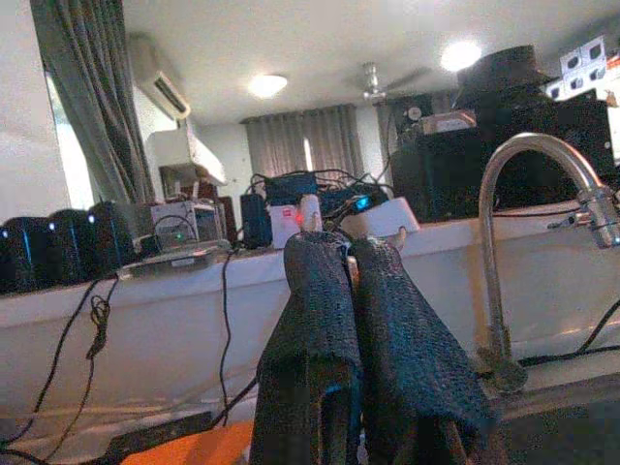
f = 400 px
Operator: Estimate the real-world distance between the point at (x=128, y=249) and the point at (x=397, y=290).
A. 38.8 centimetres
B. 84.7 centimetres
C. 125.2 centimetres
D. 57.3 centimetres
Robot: D.
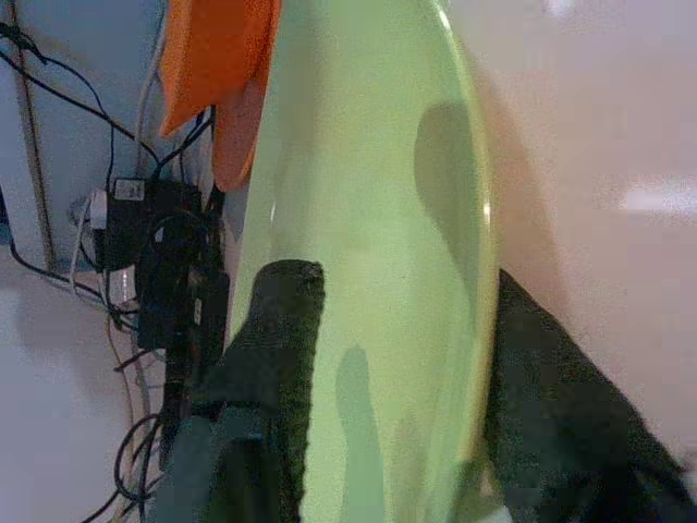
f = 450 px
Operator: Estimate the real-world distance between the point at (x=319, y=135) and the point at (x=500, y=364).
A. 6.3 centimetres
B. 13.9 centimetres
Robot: B.
